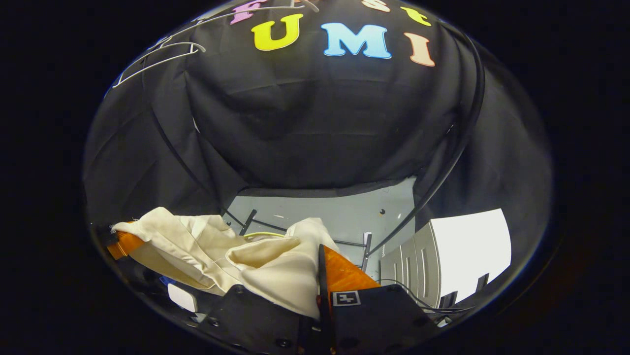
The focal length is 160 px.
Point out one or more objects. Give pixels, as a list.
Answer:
- garment (256, 259)
- grey floor (325, 217)

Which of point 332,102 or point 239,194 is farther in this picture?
point 239,194

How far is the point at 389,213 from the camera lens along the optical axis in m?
1.29

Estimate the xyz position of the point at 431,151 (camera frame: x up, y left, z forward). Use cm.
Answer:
(25.2, -86.5, 93.4)

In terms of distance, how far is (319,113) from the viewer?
0.84m

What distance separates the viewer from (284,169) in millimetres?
1295

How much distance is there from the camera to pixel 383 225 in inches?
48.07

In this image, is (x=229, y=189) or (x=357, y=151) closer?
(x=357, y=151)

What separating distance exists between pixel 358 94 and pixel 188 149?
1.27 m

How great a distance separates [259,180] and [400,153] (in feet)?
4.14

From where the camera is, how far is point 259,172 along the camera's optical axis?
1.36 m

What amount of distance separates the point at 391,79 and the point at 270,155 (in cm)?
101.1

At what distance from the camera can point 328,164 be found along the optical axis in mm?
1191

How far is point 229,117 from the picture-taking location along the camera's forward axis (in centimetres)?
88.2

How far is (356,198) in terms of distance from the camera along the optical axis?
1.42 meters

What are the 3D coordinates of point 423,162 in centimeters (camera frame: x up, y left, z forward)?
(16.6, -85.5, 104.5)

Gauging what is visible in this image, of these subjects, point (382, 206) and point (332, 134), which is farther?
point (382, 206)

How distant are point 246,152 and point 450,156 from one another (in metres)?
1.56
